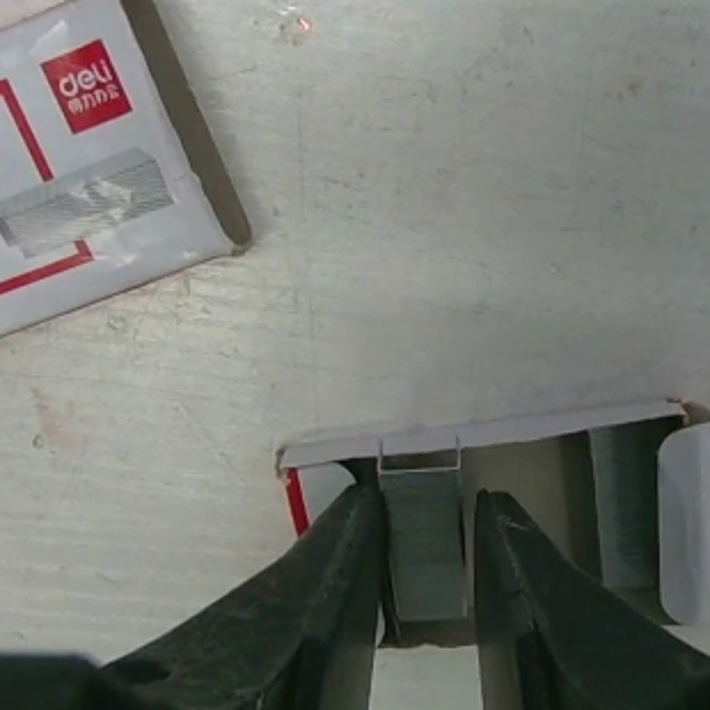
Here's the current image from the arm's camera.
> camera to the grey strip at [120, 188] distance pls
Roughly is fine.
0.13 metres
